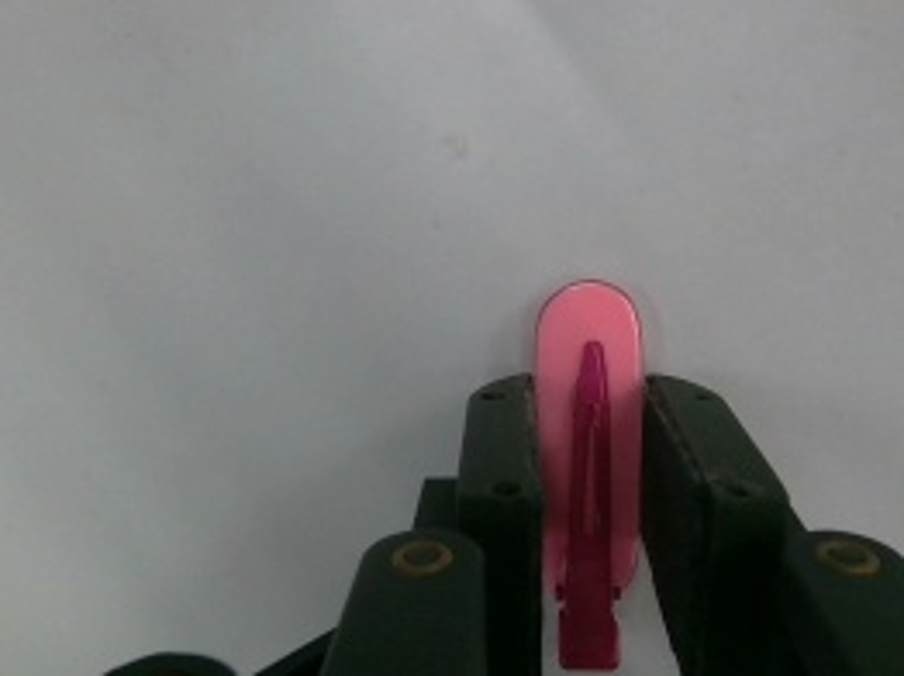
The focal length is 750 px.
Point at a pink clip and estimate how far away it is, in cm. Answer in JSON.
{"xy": [588, 346], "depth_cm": 8.9}
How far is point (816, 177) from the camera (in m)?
0.104
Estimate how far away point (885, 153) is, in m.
0.103
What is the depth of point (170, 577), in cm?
11.5
